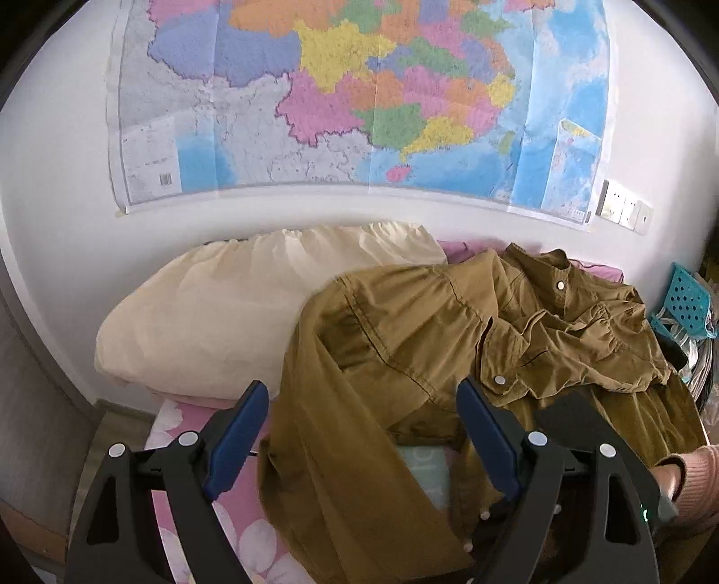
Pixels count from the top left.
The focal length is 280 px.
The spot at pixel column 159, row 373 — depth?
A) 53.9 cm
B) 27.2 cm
B
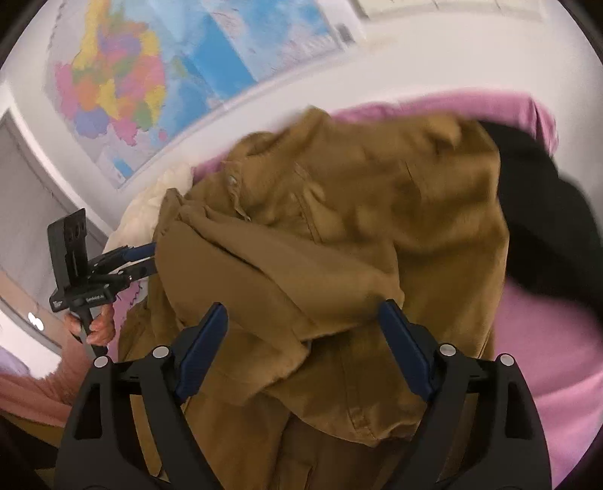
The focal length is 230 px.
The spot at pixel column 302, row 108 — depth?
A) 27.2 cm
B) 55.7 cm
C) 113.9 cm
A
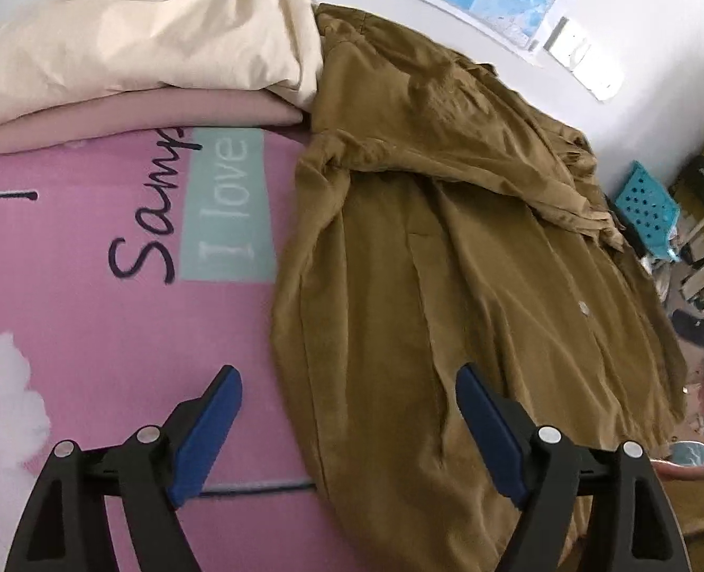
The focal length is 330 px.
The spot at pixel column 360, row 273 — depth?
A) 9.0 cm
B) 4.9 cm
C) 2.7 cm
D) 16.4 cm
D
